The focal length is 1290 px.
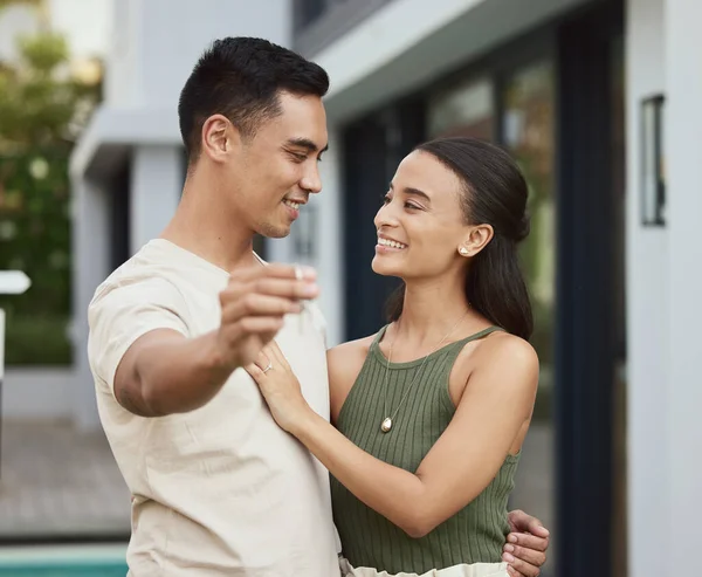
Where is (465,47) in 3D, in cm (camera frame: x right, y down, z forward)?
(55, -116, 619)

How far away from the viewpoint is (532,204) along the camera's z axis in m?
5.78

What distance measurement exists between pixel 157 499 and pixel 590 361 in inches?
131

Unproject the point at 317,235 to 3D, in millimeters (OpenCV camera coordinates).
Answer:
(-252, -397, 9703)

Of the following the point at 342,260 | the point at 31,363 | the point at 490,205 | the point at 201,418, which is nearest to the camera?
the point at 201,418

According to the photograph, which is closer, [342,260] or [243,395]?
[243,395]

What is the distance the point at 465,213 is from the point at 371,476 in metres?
0.56

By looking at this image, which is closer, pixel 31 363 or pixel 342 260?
pixel 342 260

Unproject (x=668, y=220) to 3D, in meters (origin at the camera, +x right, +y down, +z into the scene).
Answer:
(0.95, -0.20, 3.83)

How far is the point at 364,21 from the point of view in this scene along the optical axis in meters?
7.20

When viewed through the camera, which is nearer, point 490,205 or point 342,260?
point 490,205

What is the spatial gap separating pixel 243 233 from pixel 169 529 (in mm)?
520

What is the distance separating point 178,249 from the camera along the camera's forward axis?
214 centimetres

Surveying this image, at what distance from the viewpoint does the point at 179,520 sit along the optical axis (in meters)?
2.03

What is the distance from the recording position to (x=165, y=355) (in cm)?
167

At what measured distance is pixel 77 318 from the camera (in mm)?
13172

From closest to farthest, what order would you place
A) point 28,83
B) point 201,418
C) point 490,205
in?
point 201,418 → point 490,205 → point 28,83

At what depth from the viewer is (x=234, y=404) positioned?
6.62ft

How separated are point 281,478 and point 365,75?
17.3 feet

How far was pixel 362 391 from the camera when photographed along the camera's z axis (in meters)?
2.44

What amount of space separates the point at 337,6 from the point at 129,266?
652cm

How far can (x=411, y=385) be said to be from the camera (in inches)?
93.5

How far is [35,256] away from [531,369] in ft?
43.9
